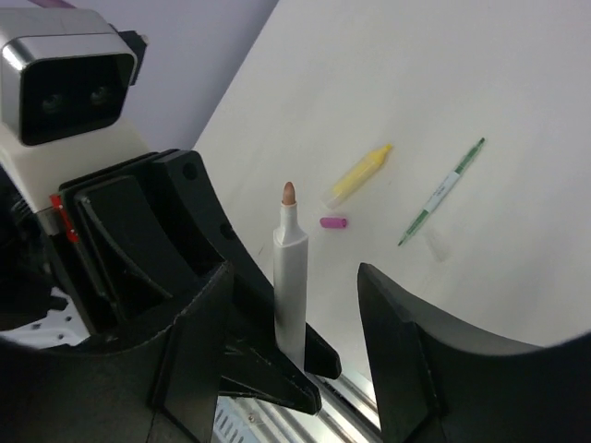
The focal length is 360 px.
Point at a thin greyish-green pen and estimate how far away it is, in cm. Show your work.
Pixel: (446, 186)
Opposite edges: (398, 245), (484, 138)
Span in the image = sqrt((484 - 398)^2 + (245 - 138)^2) = 137 px
True span ≈ 13.8 cm
Distance = focal length * true span / span in the image = 360 * 13.8 / 137 = 36.3 cm
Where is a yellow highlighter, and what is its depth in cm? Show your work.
Pixel: (372, 161)
Opposite edges: (324, 204), (391, 146)
Span in the image = sqrt((391 - 324)^2 + (204 - 146)^2) = 89 px
True span ≈ 10.4 cm
Distance = focal length * true span / span in the image = 360 * 10.4 / 89 = 42.1 cm
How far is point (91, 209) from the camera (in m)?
0.13
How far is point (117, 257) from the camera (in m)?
0.13
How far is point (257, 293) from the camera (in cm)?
15.8
